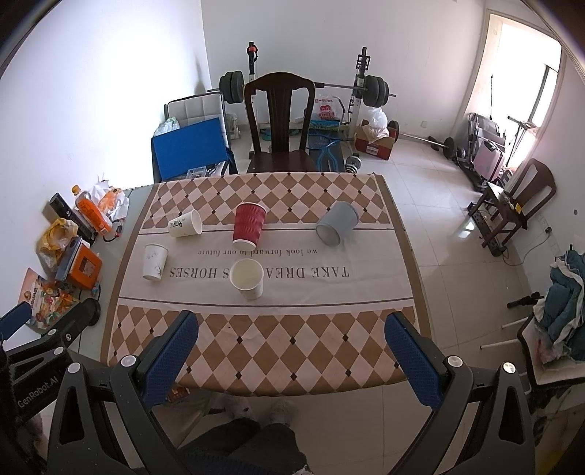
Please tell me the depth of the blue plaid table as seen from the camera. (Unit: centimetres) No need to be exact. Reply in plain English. This photo doesn't show any blue plaid table.
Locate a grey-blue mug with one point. (336, 223)
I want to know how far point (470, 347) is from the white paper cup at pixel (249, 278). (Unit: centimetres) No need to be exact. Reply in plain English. That's roughly 151 centimetres.
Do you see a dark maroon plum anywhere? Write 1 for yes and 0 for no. 0
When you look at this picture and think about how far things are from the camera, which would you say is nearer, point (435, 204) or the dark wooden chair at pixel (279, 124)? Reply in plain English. The dark wooden chair at pixel (279, 124), by the look of it.
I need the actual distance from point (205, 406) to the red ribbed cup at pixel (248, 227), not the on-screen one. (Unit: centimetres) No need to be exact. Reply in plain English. 67 centimetres
